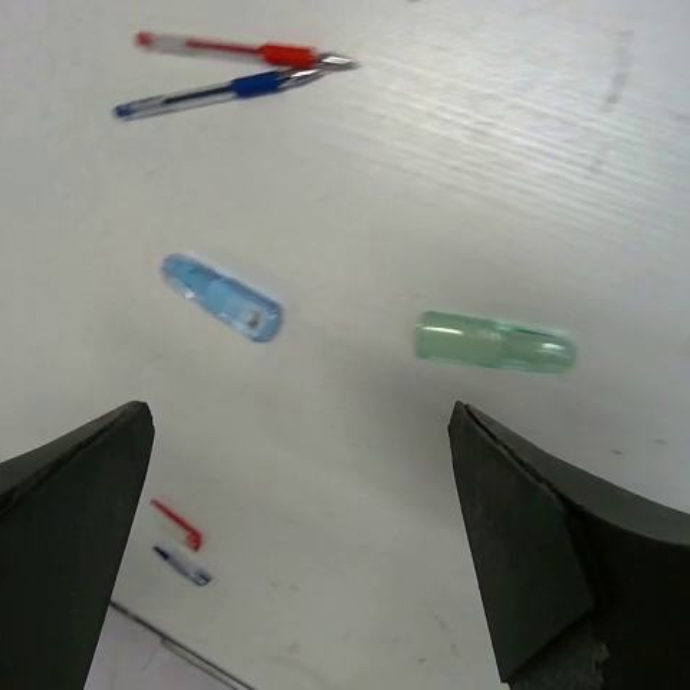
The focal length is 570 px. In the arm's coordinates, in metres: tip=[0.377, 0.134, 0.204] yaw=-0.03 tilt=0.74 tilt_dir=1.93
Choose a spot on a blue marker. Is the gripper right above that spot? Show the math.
Blue marker: at (247, 86)
Where the gripper would land: (420, 316)
Gap right in the image: about -0.102 m
Gap up in the image: about 0.129 m
Image right, in the arm's axes = (cos(yaw), sin(yaw)) = (cos(-0.03), sin(-0.03)) = (1.000, -0.030)
Image up, in the arm's axes = (-sin(yaw), cos(yaw)) = (0.030, 1.000)
Move = gap right * image right + gap up * image up = -0.102 * (1.000, -0.030) + 0.129 * (0.030, 1.000) = (-0.098, 0.132) m
Goal = tip + move = (0.377, 0.134) + (-0.098, 0.132) = (0.279, 0.266) m
Length of the move = sqrt((-0.098)^2 + 0.132^2) = 0.164 m
Lined up (within 0.02 m)? 0.164 >= 0.02, so no
